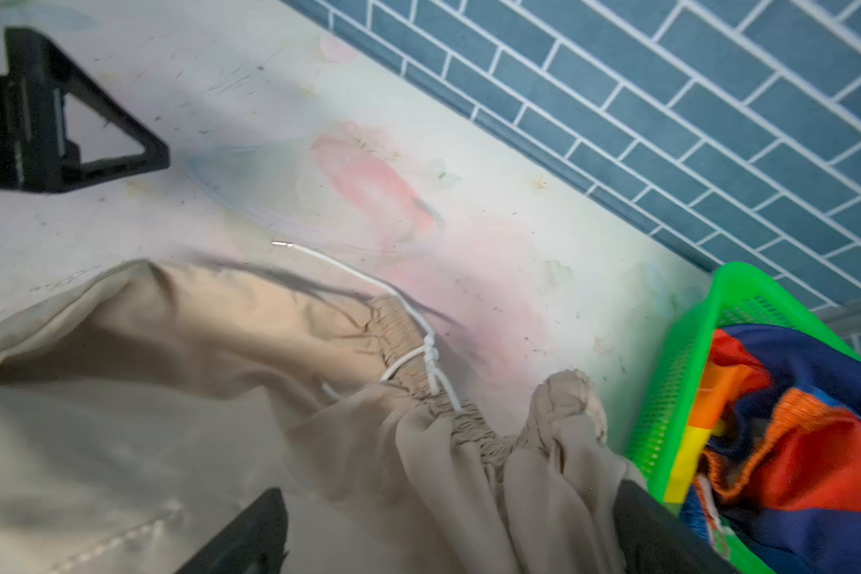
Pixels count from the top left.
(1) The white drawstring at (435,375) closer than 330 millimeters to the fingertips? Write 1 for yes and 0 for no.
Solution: 1
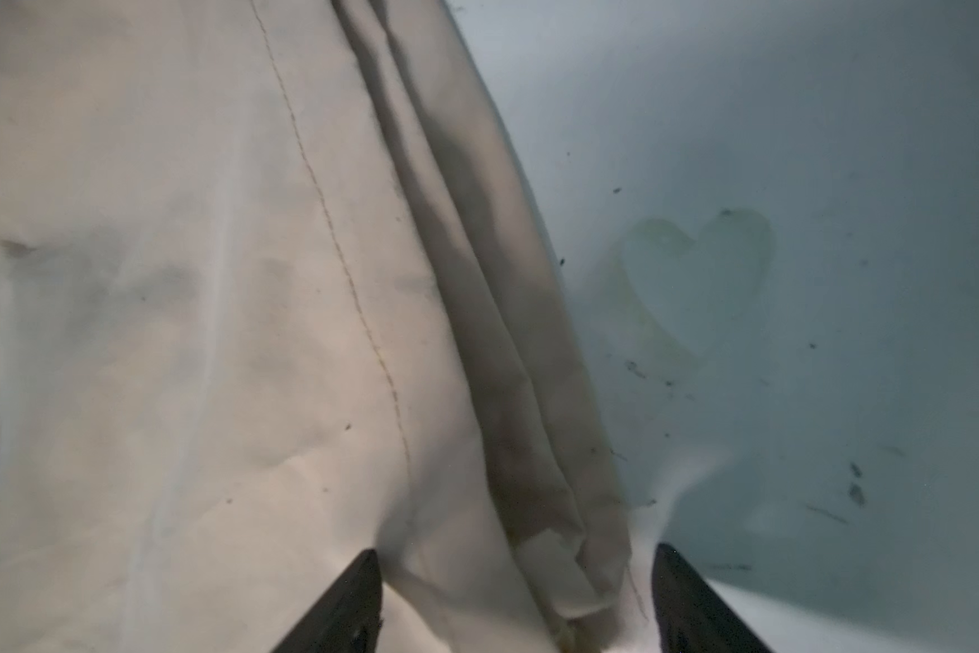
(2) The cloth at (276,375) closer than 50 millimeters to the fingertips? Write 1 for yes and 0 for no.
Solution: 0
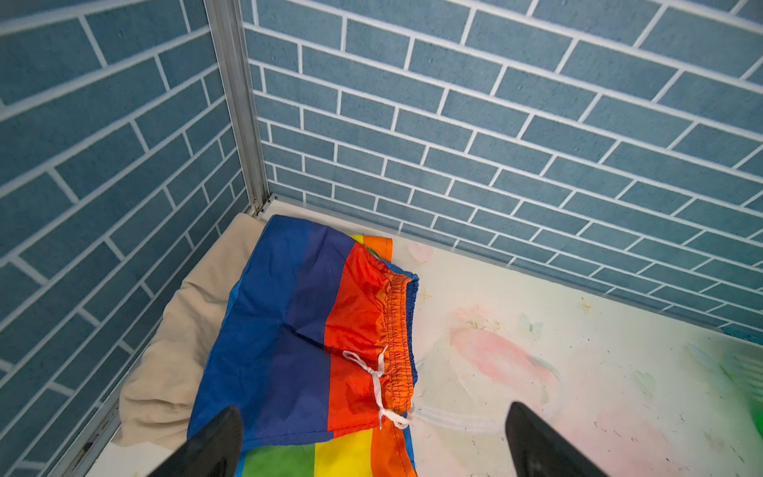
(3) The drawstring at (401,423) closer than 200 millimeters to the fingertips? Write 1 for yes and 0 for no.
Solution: 0
